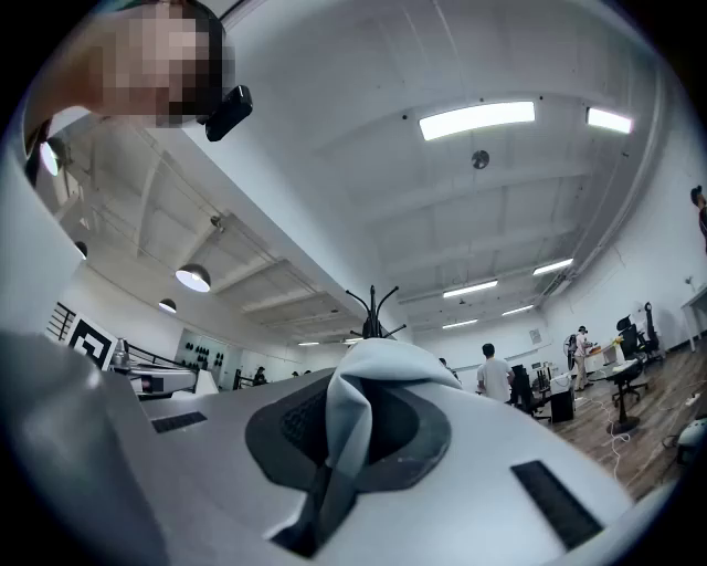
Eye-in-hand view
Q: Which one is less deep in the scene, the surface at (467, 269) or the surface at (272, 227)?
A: The surface at (272, 227).
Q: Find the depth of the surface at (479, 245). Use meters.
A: Approx. 3.11 metres.
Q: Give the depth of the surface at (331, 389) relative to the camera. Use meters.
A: Approx. 0.08 metres.
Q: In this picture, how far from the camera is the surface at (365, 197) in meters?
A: Approx. 2.52 metres.
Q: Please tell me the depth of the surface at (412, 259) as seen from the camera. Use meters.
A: Approx. 3.65 metres.
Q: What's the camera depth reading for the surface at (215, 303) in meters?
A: Approx. 4.94 metres.
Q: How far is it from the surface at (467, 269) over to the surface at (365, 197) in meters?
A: Approx. 3.14 metres.
